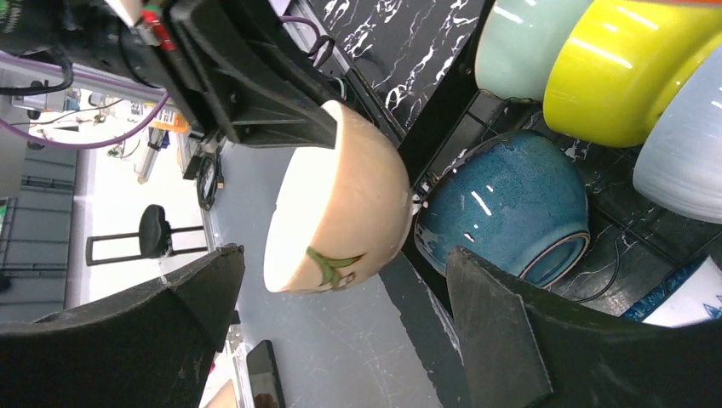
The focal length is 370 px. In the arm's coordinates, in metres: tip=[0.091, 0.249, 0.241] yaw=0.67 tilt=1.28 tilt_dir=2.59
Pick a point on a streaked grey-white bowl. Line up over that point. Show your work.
Streaked grey-white bowl: pixel (678, 170)
Spot straight below the gripper: (562, 272)
Gap right in the image ≈ 0.094 m
Gap up in the image ≈ 0.035 m
Image right, in the arm's axes = (cos(yaw), sin(yaw)) = (cos(0.67), sin(0.67)) = (0.784, 0.621)
Image up, in the arm's axes = (-sin(yaw), cos(yaw)) = (-0.621, 0.784)
Move = gap right × image right + gap up × image up = 0.094 × (0.784, 0.621) + 0.035 × (-0.621, 0.784) = (0.052, 0.086) m
Goal = tip + move = (0.091, 0.249) + (0.052, 0.086) = (0.143, 0.335) m
Length of the move = √(0.052² + 0.086²) = 0.100 m
Lined up before moving (within 0.02 m)? 0.100 ≥ 0.02, so no
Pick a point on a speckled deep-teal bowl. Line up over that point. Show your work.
Speckled deep-teal bowl: pixel (505, 206)
Spot straight below the gripper: (562, 272)
Gap right in the image ≈ 0.016 m, ignoring height (the point only appears left of the landing spot because of the viewpoint)
Gap up in the image ≈ 0.033 m
Image right, in the arm's axes = (cos(yaw), sin(yaw)) = (cos(0.67), sin(0.67)) = (0.784, 0.621)
Image up, in the arm's axes = (-sin(yaw), cos(yaw)) = (-0.621, 0.784)
Move = gap right × image right + gap up × image up = 0.016 × (0.784, 0.621) + 0.033 × (-0.621, 0.784) = (-0.008, 0.036) m
Goal = tip + move = (0.091, 0.249) + (-0.008, 0.036) = (0.083, 0.285) m
Length of the move = √((-0.008)² + 0.036²) = 0.037 m
Lined up before moving (within 0.02 m)? 0.037 ≥ 0.02, so no
